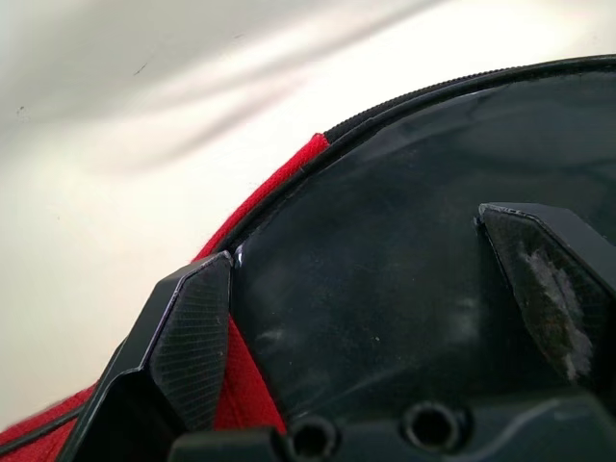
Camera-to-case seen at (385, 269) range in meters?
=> 0.095m
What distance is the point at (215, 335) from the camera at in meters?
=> 0.082m
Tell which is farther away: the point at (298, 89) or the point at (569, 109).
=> The point at (298, 89)
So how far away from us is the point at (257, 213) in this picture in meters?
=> 0.103m
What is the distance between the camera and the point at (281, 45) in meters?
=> 0.149m
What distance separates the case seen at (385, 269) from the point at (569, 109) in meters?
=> 0.067m
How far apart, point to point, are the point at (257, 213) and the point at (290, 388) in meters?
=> 0.045m
